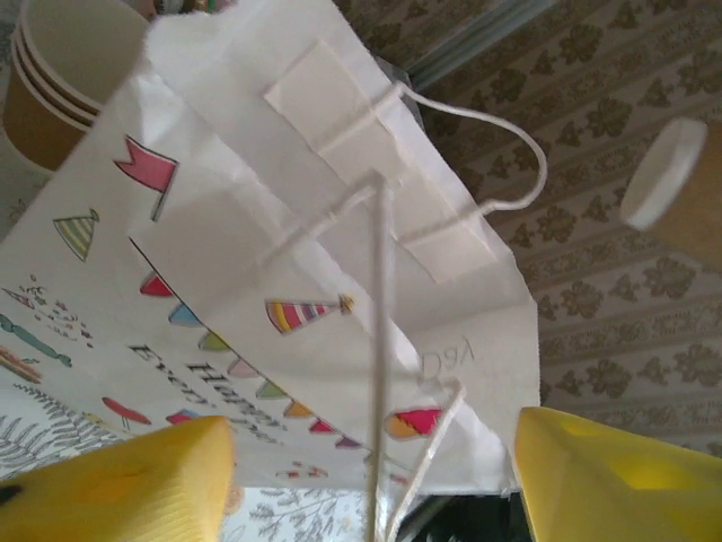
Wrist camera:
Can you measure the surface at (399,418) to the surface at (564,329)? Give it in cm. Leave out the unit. 71.2
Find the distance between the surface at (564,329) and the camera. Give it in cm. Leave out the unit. 79.3
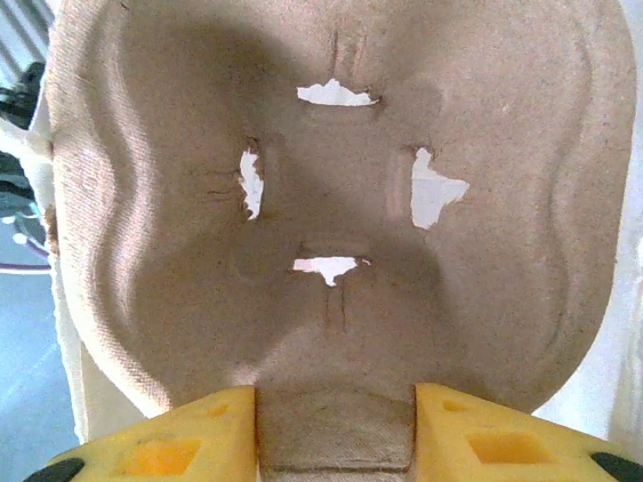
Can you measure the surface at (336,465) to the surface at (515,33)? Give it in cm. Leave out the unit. 8.5
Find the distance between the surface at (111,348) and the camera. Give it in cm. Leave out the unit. 8.2
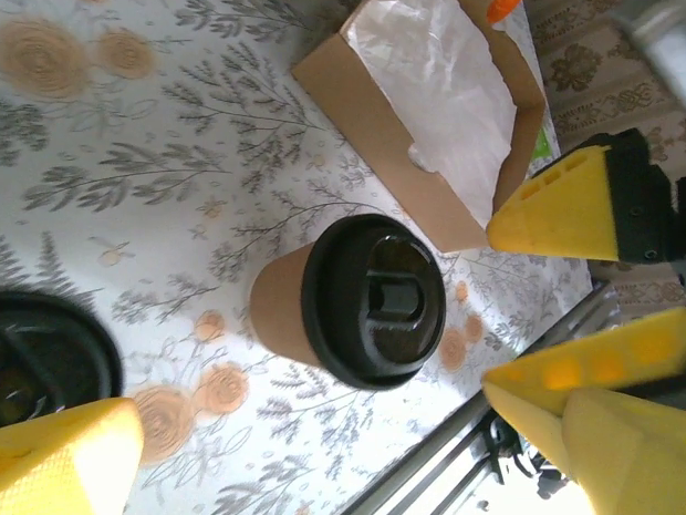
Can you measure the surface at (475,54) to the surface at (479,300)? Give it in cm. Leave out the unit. 24.1
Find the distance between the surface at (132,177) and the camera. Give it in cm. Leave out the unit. 23.6
